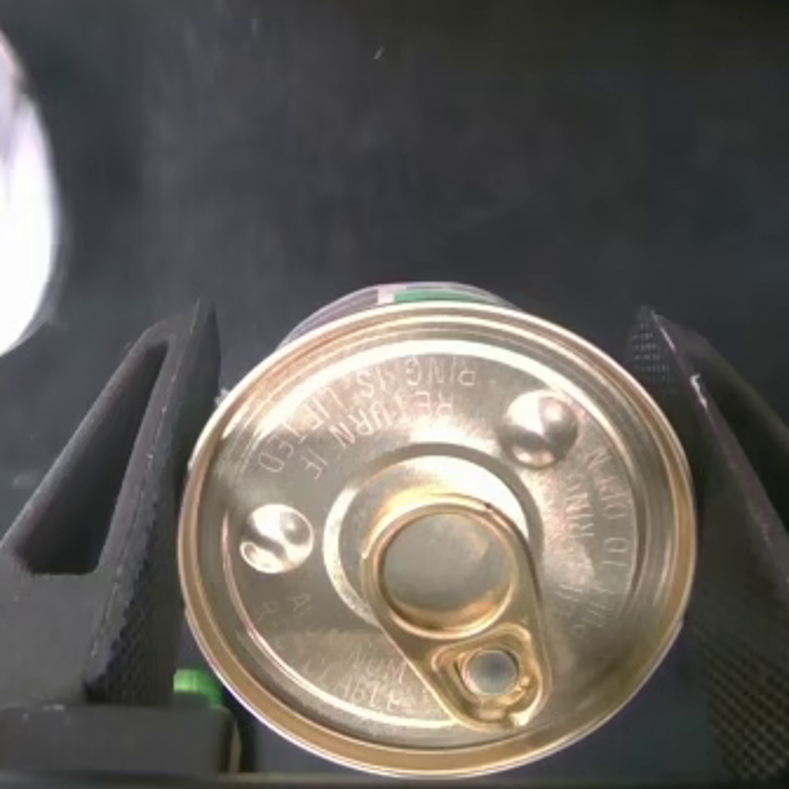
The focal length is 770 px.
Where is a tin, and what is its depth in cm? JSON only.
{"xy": [440, 543], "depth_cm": 10.5}
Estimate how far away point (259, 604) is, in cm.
10.9
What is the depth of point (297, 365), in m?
0.106
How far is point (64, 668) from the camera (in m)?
0.076
